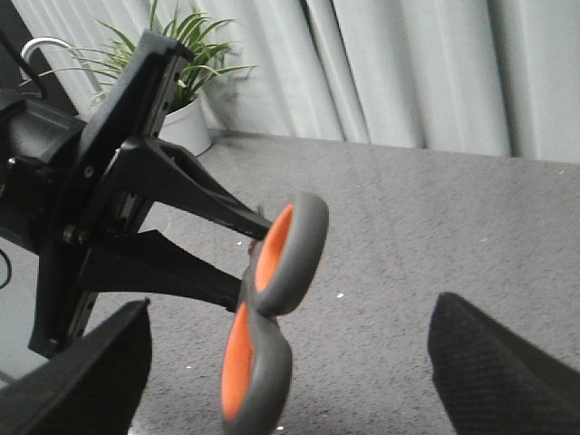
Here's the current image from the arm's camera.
The gap from the gripper tips to the scissors at (256, 373) is around 16 mm.
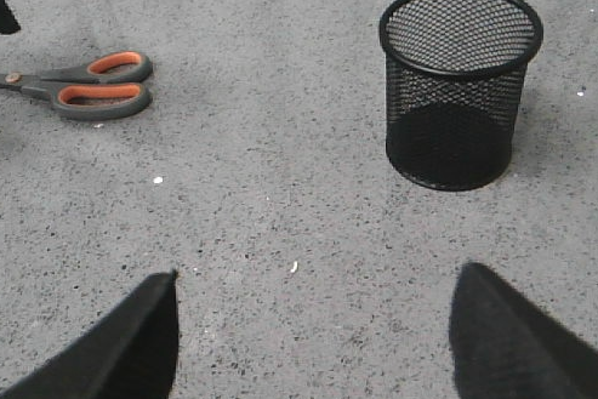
The gap from the gripper tips to the scissors at (84, 92) is around 389 mm.
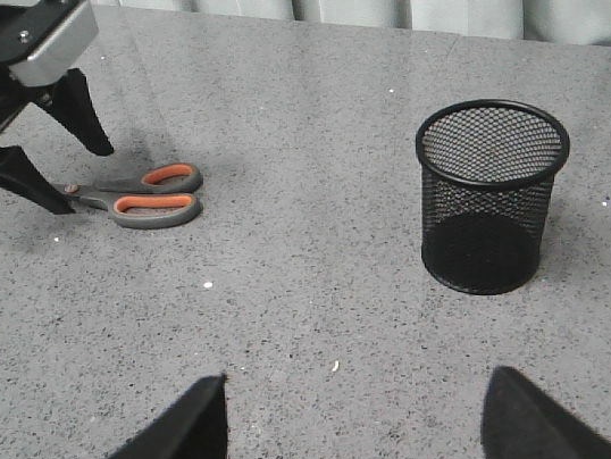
The gap from the gripper tips to the scissors at (158, 199) is around 381 mm.
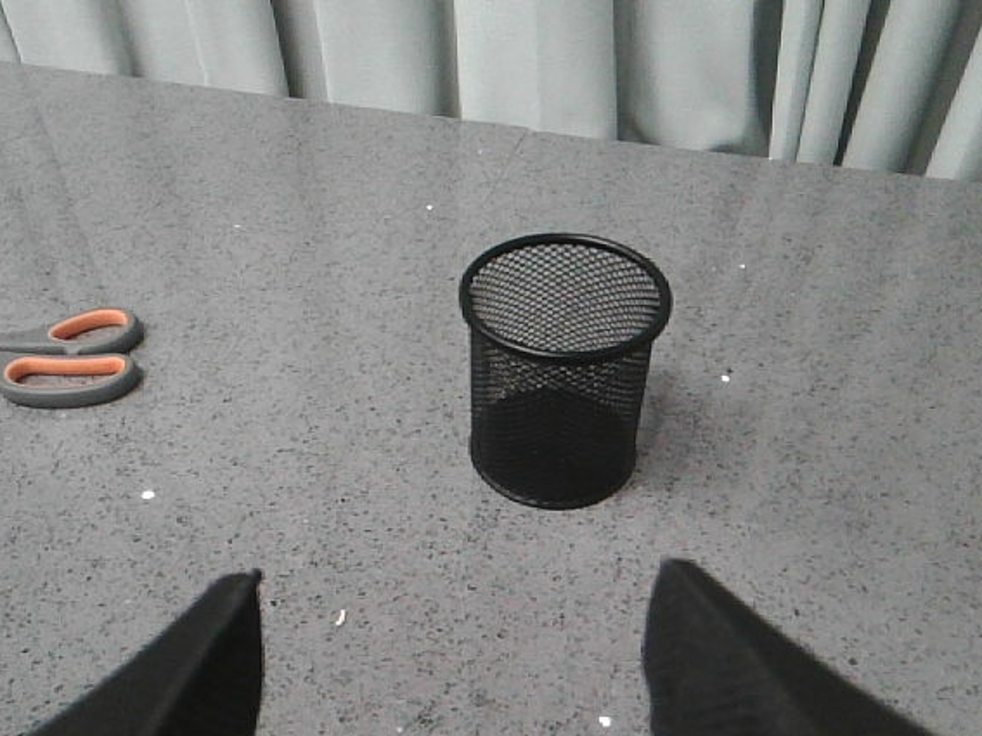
The gap from the gripper tips to the scissors at (75, 350) is around 420 mm.
